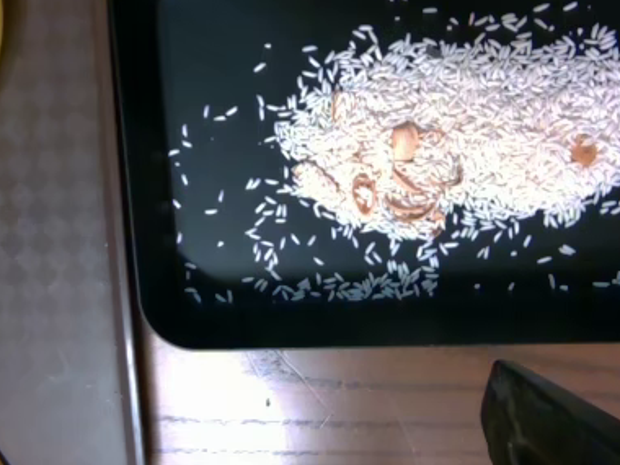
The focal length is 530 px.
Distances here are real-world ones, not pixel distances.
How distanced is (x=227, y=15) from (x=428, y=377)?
0.698 feet

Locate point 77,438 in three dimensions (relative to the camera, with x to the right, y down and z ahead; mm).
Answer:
(-135, 120, 293)

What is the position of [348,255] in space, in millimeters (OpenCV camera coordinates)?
(18, 11, 277)

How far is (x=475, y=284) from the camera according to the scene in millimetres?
282

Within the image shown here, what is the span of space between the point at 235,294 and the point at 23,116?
148mm

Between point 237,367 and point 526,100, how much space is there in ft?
0.646

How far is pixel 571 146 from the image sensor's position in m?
0.269

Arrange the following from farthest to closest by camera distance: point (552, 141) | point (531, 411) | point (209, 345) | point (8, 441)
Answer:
point (8, 441) → point (552, 141) → point (209, 345) → point (531, 411)

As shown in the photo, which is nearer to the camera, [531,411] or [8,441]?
[531,411]

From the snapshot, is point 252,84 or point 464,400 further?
point 464,400

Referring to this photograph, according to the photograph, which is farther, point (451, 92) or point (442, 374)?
point (442, 374)

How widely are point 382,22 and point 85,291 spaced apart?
8.13 inches

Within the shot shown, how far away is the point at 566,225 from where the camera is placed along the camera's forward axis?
27.6cm

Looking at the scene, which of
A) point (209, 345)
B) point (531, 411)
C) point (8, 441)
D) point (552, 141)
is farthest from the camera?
point (8, 441)

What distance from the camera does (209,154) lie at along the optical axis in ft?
0.873

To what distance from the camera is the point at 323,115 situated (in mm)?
263

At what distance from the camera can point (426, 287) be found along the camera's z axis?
0.923 ft

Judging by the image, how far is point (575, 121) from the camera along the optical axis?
267mm

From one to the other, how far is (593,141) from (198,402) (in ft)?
0.782

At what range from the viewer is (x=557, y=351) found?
0.952 ft

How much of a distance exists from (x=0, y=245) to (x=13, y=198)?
1.12 inches

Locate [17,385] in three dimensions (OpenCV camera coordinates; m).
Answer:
(-0.169, 0.090, 0.287)

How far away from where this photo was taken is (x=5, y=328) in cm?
28.0
